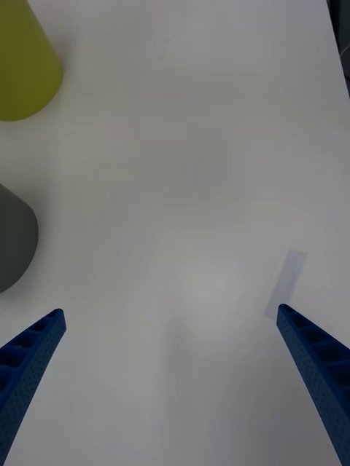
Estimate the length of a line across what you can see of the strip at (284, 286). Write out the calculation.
Actual span ≈ 8.6 cm
Edges: (271, 319), (299, 250)
Span in the image = √((299 − 271)² + (319 − 250)²) = 74 px
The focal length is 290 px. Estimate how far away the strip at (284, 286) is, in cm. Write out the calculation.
Distance = focal length × actual span / span in the image = 290 × 8.6 / 74 = 33.7 cm
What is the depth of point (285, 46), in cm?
43.1
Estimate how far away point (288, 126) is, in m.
0.388
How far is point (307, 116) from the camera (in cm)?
38.7
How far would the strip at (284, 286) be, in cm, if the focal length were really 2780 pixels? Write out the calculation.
Distance = focal length × actual span / span in the image = 2780 × 8.6 / 74 = 323.1 cm
